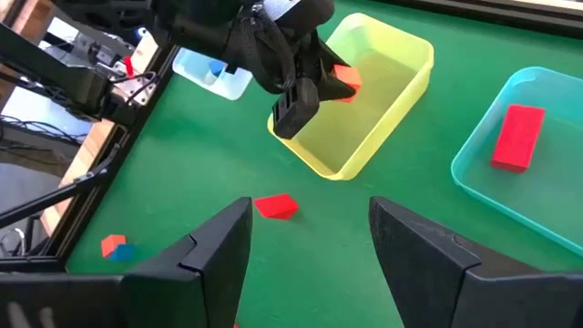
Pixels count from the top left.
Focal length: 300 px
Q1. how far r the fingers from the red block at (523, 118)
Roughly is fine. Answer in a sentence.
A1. The straight-line distance between the gripper tips and the red block at (523, 118) is 30 cm.

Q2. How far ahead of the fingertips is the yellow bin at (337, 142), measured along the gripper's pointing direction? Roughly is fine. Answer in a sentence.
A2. The approach depth from the fingertips to the yellow bin at (337, 142) is about 31 cm.

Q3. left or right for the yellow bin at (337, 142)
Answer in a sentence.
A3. To line up with the yellow bin at (337, 142), the gripper must shift right.

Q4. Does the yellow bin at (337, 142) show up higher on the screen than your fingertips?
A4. Yes.

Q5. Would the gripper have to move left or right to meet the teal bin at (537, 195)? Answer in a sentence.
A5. The lateral correction needed for the teal bin at (537, 195) is to the right.

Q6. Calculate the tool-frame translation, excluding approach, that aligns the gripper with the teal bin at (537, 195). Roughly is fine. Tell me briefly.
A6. You'd move 25 cm right and 9 cm down.

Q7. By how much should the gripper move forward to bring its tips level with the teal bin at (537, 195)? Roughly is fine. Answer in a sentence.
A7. The gripper's remaining advance to be level with the teal bin at (537, 195) is 17 cm.

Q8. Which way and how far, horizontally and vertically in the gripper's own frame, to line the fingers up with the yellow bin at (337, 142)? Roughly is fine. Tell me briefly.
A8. You'd move 6 cm right and 7 cm down.

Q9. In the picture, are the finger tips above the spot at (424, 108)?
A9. No.

